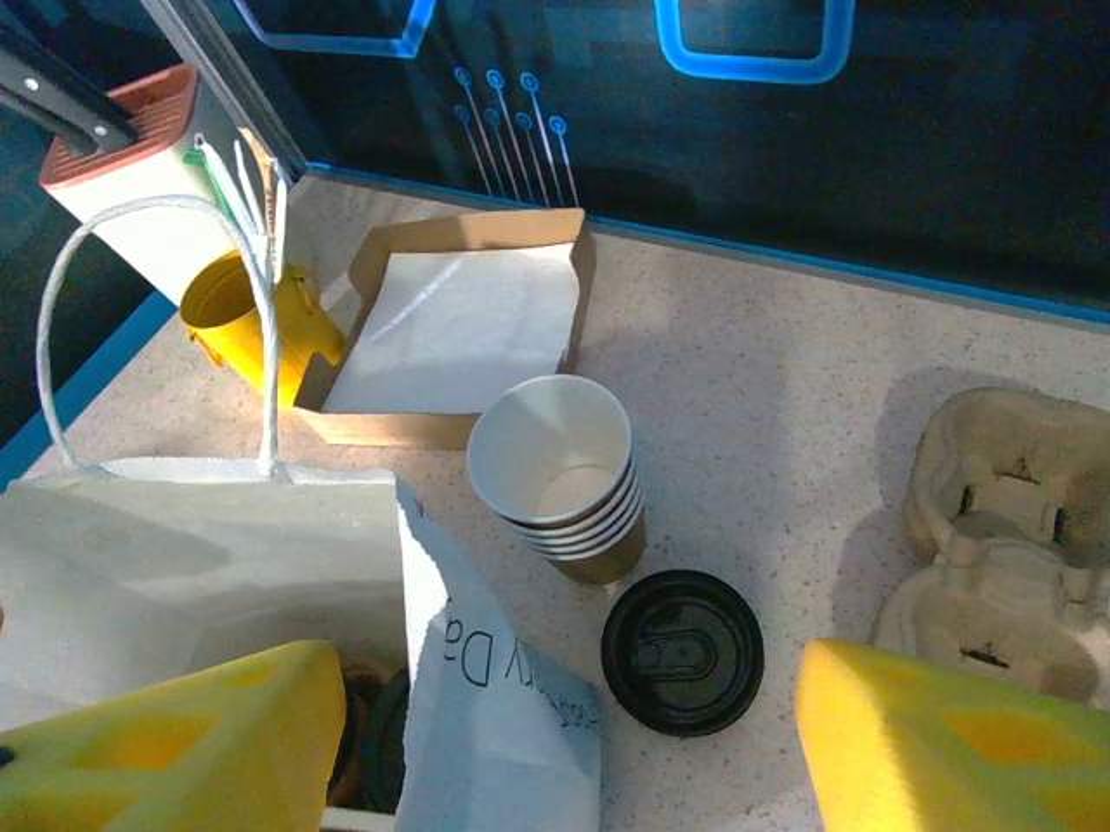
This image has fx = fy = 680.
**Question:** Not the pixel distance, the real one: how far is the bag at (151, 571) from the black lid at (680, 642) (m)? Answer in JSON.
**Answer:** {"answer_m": 0.281}

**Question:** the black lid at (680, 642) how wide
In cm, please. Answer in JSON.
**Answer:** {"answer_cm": 8.8}

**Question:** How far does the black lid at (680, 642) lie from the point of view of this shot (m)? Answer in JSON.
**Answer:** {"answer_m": 0.392}

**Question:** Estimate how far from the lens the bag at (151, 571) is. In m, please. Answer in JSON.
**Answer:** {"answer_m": 0.324}

